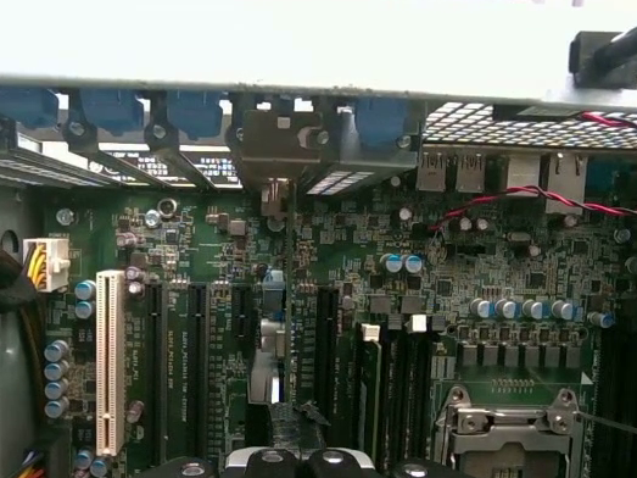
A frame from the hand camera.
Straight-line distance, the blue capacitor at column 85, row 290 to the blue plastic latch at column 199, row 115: 5.7 in.
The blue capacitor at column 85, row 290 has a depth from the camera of 8.8 in.
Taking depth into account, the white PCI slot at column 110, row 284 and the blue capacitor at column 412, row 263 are 5.5 in apart.
